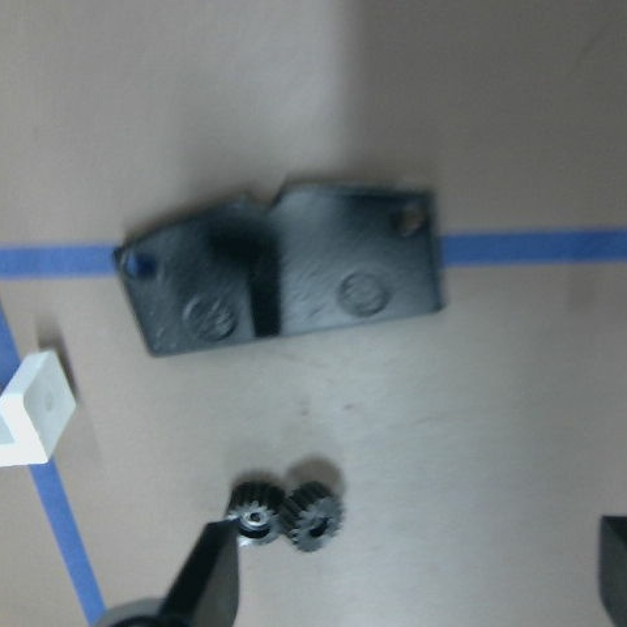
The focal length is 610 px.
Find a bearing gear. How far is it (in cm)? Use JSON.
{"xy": [310, 515], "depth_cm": 20.7}
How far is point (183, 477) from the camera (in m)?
0.212
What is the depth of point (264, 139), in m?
0.158
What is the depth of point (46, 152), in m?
0.160
